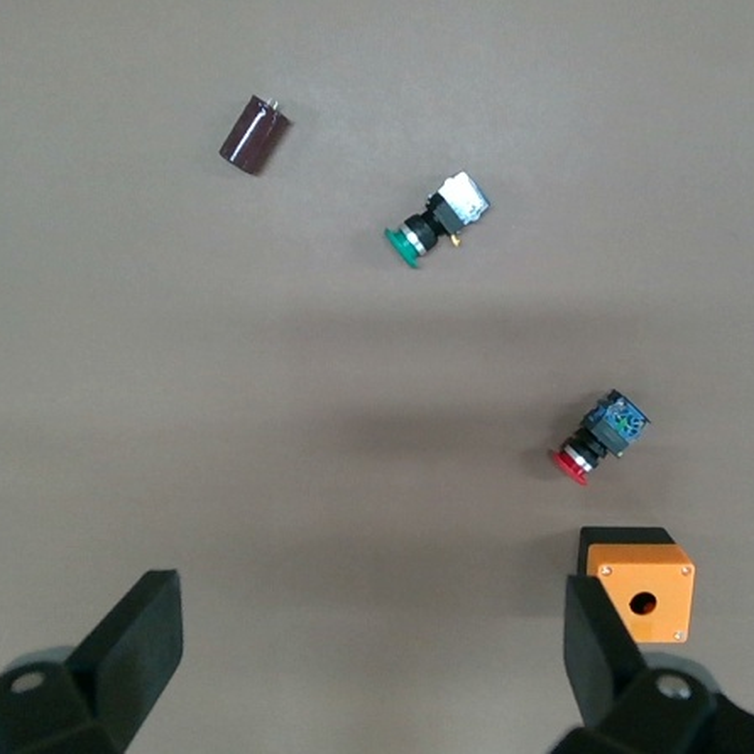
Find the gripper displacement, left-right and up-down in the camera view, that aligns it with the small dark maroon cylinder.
left by 4.3 in, up by 7.0 in
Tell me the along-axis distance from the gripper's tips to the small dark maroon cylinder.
13.4 in
